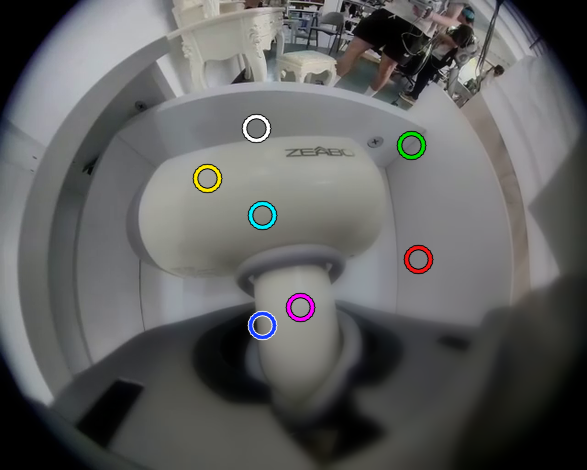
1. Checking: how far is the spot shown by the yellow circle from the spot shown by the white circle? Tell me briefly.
About 8.5 cm.
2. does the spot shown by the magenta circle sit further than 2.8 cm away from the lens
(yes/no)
Yes
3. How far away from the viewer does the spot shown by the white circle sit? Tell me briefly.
I'd say 9.7 cm.
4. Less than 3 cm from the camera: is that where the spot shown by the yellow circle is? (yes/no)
No
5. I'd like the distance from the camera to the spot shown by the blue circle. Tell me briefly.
Its depth is about 5.4 cm.
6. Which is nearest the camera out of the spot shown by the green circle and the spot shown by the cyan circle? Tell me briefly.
The spot shown by the cyan circle is closest.
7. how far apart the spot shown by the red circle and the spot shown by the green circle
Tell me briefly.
roughly 10.7 cm
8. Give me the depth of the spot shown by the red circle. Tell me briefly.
I'd say 9.9 cm.
